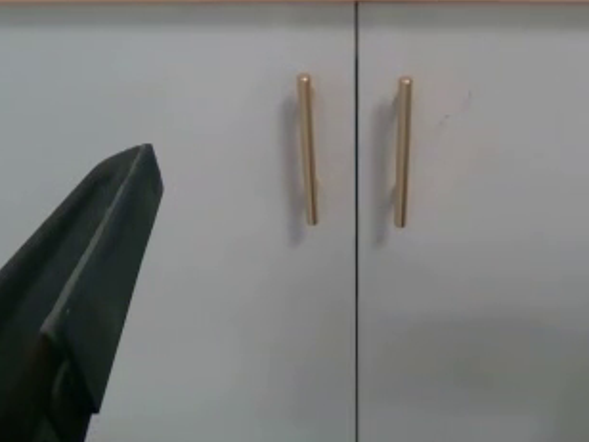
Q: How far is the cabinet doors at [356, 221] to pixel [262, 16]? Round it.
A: 22 centimetres
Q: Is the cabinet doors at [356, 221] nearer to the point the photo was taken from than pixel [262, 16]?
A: Nope
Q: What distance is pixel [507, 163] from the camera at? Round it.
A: 54 centimetres
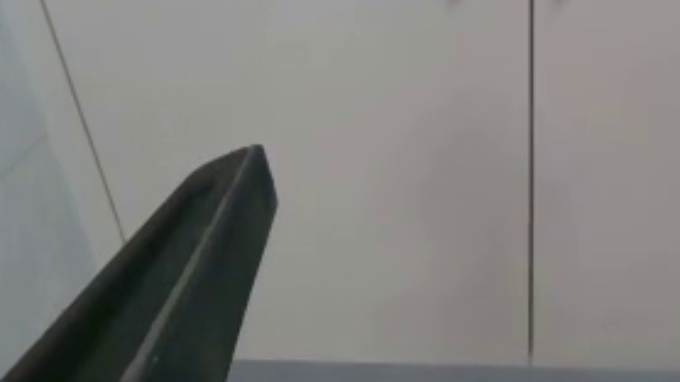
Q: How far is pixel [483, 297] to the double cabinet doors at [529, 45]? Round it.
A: 28 centimetres
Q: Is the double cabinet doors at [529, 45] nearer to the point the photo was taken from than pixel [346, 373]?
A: Yep
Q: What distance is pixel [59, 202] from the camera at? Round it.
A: 81 centimetres
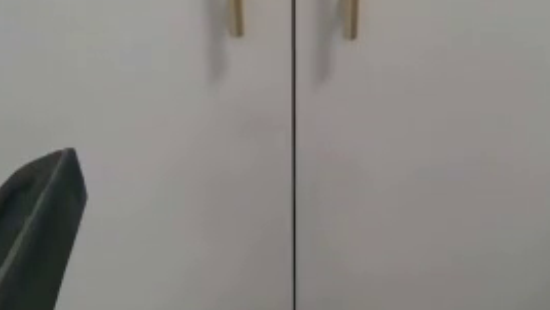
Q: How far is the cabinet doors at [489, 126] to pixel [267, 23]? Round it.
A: 20 centimetres
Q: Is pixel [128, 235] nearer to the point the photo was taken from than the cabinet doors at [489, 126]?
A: Nope
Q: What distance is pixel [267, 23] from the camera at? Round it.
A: 50 centimetres
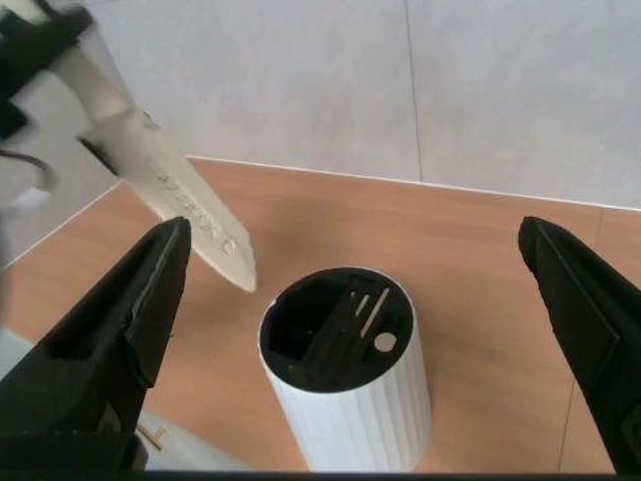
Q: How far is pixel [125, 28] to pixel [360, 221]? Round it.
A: 72 centimetres
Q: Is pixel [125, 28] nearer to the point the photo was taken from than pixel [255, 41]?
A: Nope
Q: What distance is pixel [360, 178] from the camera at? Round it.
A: 93 centimetres
